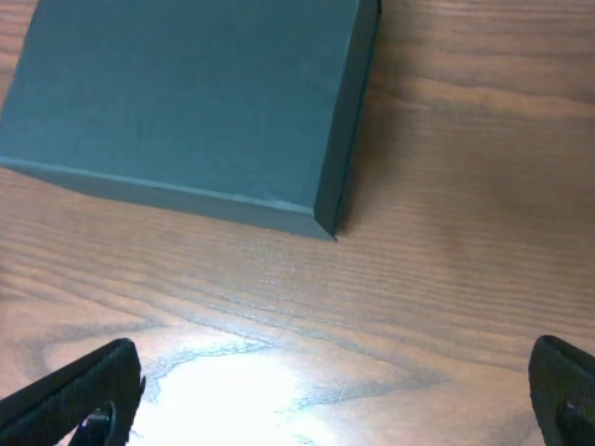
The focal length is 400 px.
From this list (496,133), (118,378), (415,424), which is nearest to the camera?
(118,378)

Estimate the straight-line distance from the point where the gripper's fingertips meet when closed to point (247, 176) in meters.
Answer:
0.125

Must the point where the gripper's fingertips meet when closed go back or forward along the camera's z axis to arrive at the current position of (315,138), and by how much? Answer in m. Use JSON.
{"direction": "forward", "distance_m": 0.102}

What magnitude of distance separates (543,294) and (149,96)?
0.859 ft

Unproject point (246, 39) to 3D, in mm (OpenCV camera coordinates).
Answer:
(-27, -98, 216)

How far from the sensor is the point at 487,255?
0.253 meters

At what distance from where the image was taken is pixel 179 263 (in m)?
0.300

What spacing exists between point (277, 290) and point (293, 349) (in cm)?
4.1

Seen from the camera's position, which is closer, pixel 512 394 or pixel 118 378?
pixel 118 378

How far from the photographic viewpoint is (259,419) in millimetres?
267

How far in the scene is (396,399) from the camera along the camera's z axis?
0.820 ft

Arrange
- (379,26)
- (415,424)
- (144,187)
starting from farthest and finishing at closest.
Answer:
(379,26) → (415,424) → (144,187)

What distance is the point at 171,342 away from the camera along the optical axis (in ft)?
0.952

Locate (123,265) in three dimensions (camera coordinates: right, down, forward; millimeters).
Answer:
(-129, 32, 310)

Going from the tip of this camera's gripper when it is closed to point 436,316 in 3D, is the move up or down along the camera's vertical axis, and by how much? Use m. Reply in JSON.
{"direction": "down", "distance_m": 0.026}

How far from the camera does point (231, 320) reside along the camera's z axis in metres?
0.283

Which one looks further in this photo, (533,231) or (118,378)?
(533,231)

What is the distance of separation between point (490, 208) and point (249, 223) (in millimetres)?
162

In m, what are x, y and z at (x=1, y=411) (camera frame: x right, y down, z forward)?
(-0.046, 0.030, 0.066)

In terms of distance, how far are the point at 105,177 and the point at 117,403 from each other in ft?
0.525

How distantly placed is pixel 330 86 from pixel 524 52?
17.1 centimetres

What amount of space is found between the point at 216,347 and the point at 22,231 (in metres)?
0.188

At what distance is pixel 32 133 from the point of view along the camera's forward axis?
0.238 metres

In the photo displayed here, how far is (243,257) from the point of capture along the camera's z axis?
0.951 ft

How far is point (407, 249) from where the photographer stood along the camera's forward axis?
0.871 ft

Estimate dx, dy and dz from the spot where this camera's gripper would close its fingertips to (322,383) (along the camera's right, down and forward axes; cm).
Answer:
(1.0, 7.0, 16.7)
